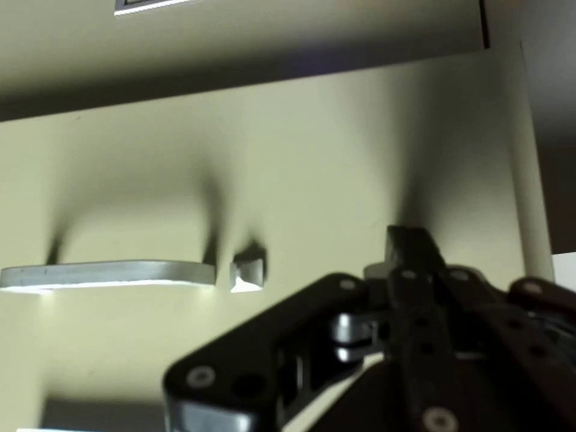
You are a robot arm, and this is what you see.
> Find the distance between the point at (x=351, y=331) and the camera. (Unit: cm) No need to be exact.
12 cm
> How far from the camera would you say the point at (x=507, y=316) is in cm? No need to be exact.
10 cm
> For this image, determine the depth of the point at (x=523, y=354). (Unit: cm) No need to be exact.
8 cm
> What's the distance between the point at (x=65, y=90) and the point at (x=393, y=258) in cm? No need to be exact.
27 cm
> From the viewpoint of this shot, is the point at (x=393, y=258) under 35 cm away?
Yes
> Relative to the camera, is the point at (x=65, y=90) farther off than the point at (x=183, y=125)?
Yes
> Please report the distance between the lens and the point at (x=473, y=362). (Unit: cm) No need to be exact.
9 cm
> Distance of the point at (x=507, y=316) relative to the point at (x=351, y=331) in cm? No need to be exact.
4 cm
